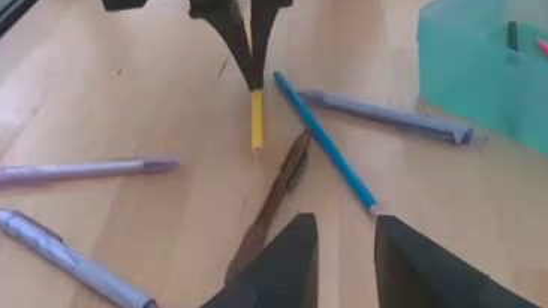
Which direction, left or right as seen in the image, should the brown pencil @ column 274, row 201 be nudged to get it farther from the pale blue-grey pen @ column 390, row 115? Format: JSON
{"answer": "left"}
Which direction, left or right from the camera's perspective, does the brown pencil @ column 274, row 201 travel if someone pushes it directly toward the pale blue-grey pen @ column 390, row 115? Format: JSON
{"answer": "right"}
